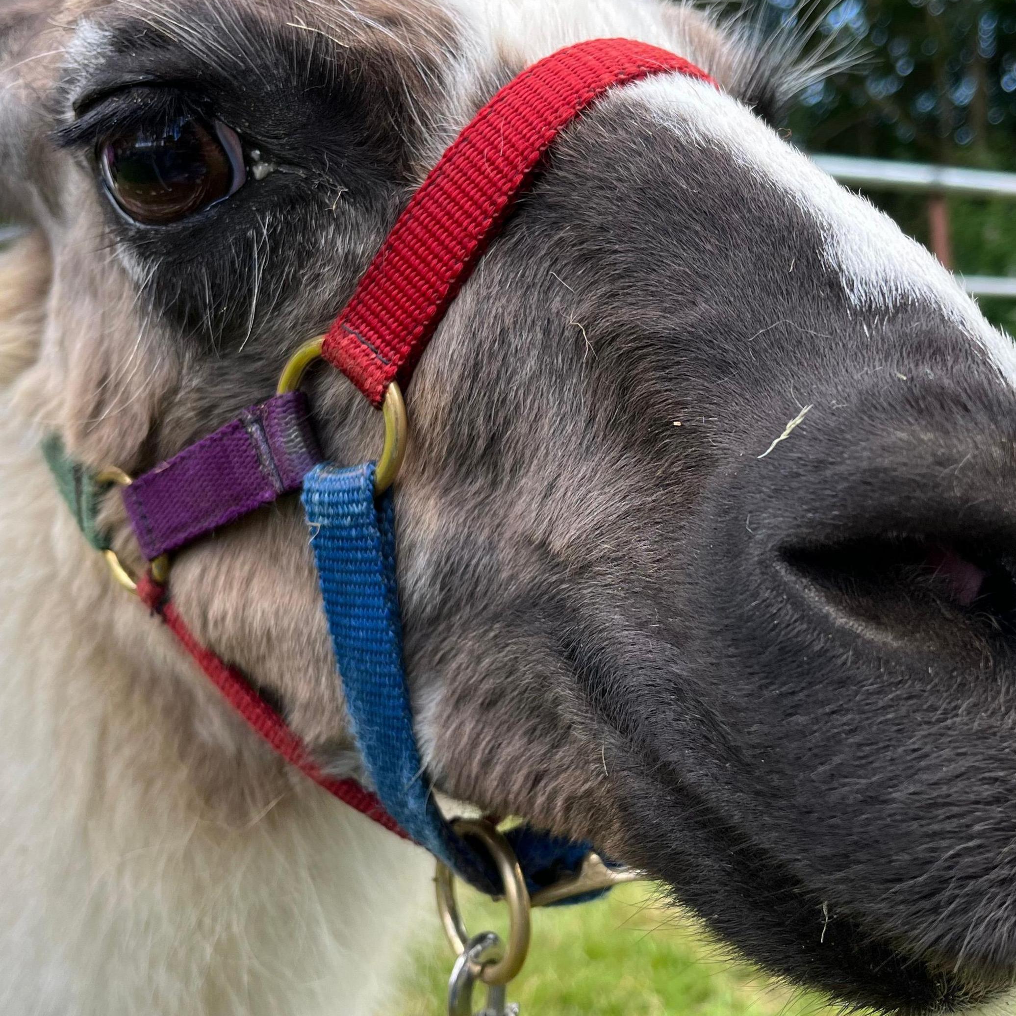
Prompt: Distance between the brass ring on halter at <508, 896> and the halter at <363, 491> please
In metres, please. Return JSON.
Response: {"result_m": 0.115}

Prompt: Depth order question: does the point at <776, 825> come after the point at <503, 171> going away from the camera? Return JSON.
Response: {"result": false}

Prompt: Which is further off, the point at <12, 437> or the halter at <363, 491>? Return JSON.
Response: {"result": "point at <12, 437>"}

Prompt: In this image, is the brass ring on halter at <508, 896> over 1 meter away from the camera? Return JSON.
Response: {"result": false}

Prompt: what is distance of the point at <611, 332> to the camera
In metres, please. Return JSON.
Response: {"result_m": 0.414}

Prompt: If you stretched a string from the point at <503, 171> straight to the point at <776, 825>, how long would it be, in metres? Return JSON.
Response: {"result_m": 0.175}

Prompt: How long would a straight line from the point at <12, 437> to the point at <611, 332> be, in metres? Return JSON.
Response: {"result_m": 0.222}

